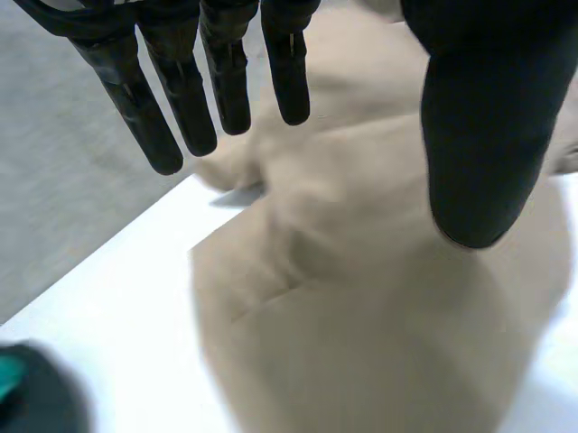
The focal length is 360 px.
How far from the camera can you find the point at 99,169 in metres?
0.602

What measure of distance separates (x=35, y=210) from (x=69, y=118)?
15.7 centimetres

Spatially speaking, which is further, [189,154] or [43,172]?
[189,154]

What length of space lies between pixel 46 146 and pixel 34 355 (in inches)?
16.32

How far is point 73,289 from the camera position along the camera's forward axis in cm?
49.6

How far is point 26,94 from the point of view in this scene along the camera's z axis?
533mm

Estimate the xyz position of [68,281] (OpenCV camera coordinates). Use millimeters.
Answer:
(-339, 96, 538)

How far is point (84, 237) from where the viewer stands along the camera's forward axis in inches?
23.64

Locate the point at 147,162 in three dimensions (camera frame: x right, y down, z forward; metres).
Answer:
(-0.260, -0.104, 0.647)

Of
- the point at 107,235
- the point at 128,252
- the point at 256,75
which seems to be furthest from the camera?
the point at 256,75

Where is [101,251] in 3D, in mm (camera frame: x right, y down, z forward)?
(-309, 52, 579)

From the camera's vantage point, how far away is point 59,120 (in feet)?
1.837

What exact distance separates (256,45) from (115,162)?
381 millimetres

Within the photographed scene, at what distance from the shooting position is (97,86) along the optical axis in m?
0.585

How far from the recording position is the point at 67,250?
0.587 meters

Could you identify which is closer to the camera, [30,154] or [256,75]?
[30,154]

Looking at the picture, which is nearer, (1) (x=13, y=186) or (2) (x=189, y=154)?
(1) (x=13, y=186)

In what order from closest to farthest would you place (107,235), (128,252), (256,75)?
(128,252)
(107,235)
(256,75)

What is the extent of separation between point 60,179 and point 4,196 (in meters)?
0.078

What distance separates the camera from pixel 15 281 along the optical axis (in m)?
0.551

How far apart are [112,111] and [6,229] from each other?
248 mm

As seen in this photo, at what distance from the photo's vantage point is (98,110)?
591 millimetres

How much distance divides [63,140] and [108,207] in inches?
5.00
